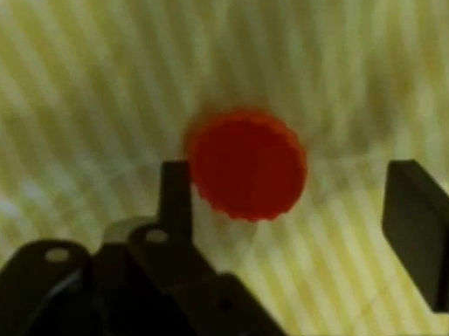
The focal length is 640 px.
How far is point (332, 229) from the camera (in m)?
0.187
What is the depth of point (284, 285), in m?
0.195
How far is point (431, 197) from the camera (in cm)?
14.1
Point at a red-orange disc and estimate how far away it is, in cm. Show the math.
Pixel: (245, 147)
Endpoints: (189, 165), (306, 165)
Size in pixels = 306 - 189 = 117 px
True size ≈ 3.0 cm
Depth = focal length * true size / size in pixels = 640 * 3.0 / 117 = 16.4 cm
